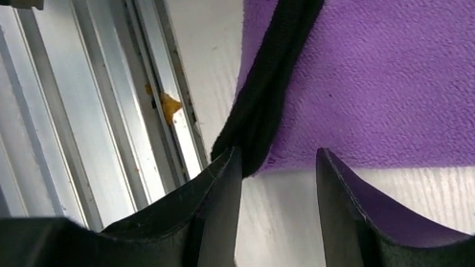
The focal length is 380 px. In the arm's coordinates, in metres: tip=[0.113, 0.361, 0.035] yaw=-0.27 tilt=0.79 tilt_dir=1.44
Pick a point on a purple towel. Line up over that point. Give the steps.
Purple towel: at (439, 58)
Going straight down, the gripper lands at: (282, 150)
Offset right in the picture ≈ 0.061 m
Offset up in the picture ≈ 0.039 m
Picture right, in the arm's axes = (cos(yaw), sin(yaw)) = (cos(-0.27), sin(-0.27)) = (0.964, -0.267)
Picture up, in the arm's axes = (-sin(yaw), cos(yaw)) = (0.267, 0.964)
Move = offset right · picture right + offset up · picture up = 0.061 · (0.964, -0.267) + 0.039 · (0.267, 0.964) = (0.069, 0.021) m
Goal = tip + move = (0.113, 0.361) + (0.069, 0.021) = (0.182, 0.382) m
Length of the move = √(0.069² + 0.021²) = 0.072 m
Lined up before moving (within 0.02 m)? 0.072 ≥ 0.02, so no
